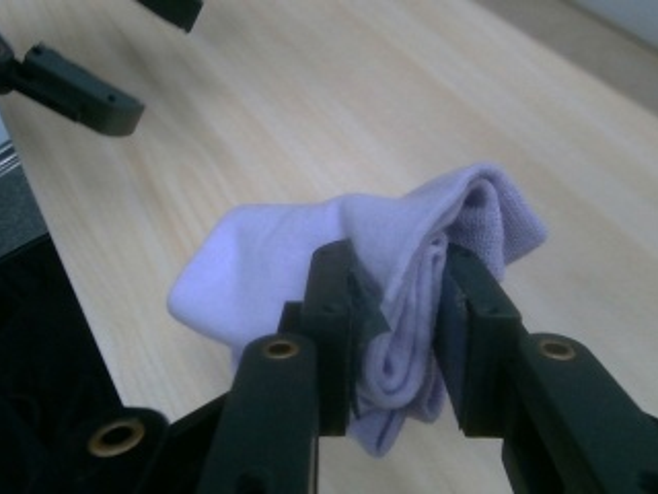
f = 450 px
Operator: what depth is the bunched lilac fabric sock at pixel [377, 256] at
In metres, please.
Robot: 0.09 m.
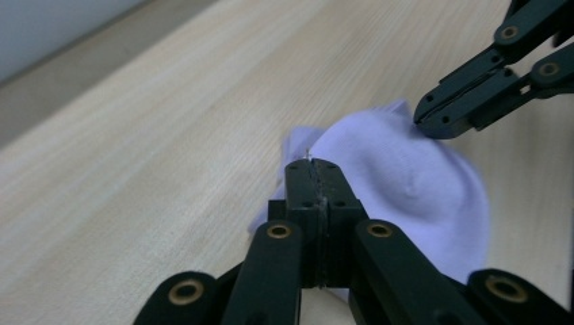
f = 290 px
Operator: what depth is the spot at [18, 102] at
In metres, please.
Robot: 0.14 m.
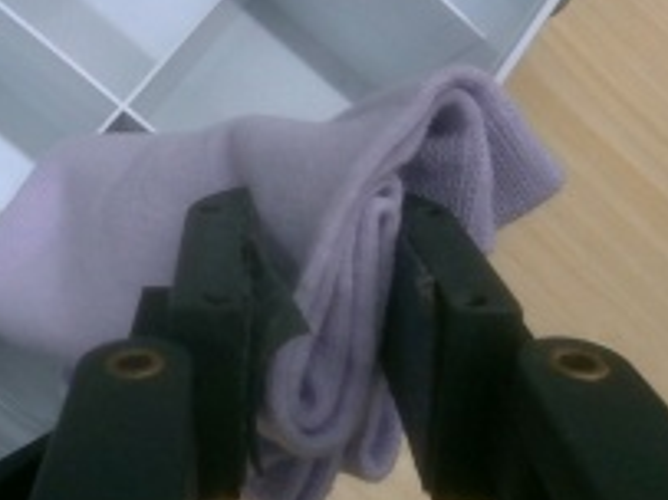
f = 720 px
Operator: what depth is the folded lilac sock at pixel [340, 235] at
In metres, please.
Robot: 0.09 m.
